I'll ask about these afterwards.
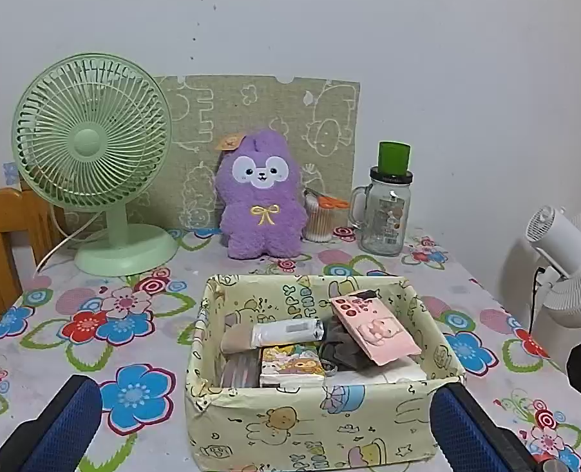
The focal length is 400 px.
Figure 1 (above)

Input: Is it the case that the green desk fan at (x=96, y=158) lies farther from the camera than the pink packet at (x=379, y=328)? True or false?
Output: True.
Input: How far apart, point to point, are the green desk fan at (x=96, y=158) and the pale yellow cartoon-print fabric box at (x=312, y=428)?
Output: Somewhere around 39.1 centimetres.
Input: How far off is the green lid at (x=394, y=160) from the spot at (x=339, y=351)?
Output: Best guess: 39.0 centimetres.
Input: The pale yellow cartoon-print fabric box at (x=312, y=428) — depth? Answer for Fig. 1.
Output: About 23.9 centimetres from the camera.
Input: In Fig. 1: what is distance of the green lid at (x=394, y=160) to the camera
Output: Estimated at 60.7 centimetres.
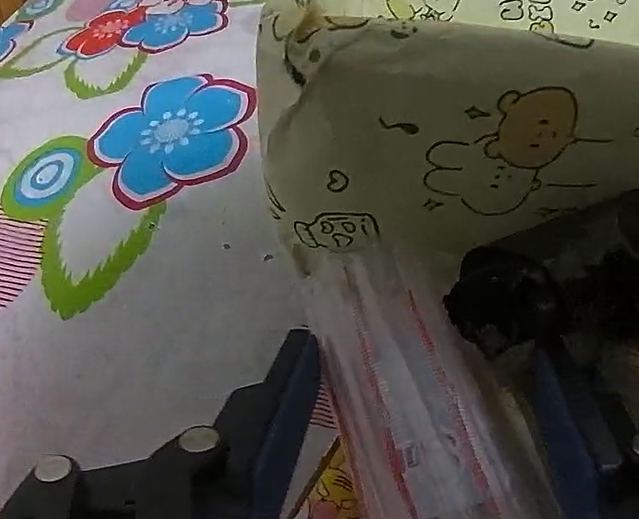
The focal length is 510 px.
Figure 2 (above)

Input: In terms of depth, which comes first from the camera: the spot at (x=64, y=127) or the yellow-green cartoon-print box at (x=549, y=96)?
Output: The yellow-green cartoon-print box at (x=549, y=96) is nearer.
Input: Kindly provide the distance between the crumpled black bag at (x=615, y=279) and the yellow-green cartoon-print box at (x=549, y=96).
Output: My estimate is 4.6 centimetres.
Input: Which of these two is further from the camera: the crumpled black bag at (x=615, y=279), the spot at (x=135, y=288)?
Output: The spot at (x=135, y=288) is farther.
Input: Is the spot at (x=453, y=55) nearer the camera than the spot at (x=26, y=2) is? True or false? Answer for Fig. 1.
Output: False.
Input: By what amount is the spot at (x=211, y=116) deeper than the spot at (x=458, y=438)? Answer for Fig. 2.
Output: Just about 14.0 centimetres.
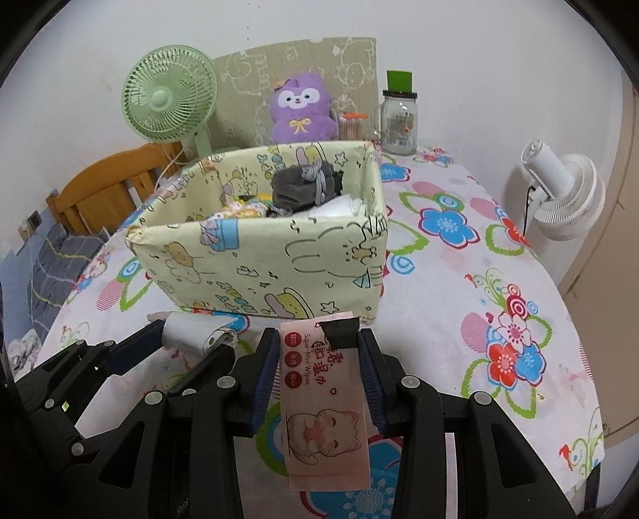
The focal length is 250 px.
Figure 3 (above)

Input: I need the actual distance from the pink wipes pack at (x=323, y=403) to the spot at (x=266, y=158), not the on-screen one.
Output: ~23.8 centimetres
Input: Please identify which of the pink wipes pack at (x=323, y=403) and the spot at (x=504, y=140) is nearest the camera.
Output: The pink wipes pack at (x=323, y=403), I think.
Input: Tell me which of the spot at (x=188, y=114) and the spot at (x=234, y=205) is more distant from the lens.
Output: The spot at (x=188, y=114) is further away.
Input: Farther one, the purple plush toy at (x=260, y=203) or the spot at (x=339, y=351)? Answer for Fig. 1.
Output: Farther: the purple plush toy at (x=260, y=203)
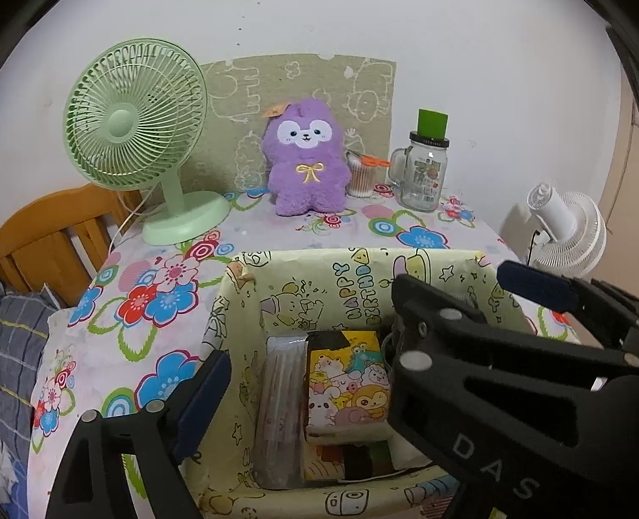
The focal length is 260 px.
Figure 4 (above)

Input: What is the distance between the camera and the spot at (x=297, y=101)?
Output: 42.8 centimetres.
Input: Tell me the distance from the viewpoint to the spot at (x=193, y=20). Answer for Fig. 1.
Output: Approximately 59.4 centimetres.
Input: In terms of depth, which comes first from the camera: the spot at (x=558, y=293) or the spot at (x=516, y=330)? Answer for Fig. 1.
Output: The spot at (x=516, y=330) is nearer the lens.
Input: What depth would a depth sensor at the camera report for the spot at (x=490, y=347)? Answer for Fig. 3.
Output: The camera is 15.6 centimetres from the spot at (x=490, y=347).
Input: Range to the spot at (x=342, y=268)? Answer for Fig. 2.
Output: About 13.9 centimetres.
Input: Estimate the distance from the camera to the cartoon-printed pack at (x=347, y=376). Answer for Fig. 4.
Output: It's about 13.6 centimetres away.
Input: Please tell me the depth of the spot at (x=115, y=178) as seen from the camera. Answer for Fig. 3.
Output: I'd say 59.3 centimetres.
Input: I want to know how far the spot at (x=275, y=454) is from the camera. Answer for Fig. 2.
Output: The camera is 8.3 centimetres from the spot at (x=275, y=454).
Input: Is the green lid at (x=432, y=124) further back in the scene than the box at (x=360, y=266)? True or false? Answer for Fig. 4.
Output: True.
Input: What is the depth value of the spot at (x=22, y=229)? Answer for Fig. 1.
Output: It's about 63.3 centimetres away.
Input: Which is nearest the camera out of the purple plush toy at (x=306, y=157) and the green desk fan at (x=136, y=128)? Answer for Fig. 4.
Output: Closer: the green desk fan
